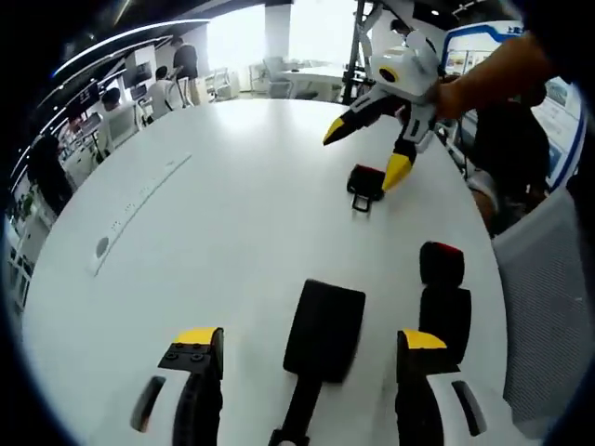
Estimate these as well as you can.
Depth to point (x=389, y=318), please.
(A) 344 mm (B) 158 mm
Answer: B
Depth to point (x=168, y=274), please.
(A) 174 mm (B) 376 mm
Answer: A
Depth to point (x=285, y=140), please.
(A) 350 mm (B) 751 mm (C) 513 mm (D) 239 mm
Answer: A
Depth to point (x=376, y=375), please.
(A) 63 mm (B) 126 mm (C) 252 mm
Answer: B
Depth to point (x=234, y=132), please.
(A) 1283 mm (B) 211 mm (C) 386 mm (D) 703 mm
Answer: C
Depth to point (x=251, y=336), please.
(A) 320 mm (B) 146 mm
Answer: B
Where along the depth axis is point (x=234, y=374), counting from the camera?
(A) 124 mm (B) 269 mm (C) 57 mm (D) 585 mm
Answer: A
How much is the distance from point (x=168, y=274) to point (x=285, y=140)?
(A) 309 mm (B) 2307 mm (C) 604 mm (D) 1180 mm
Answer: A
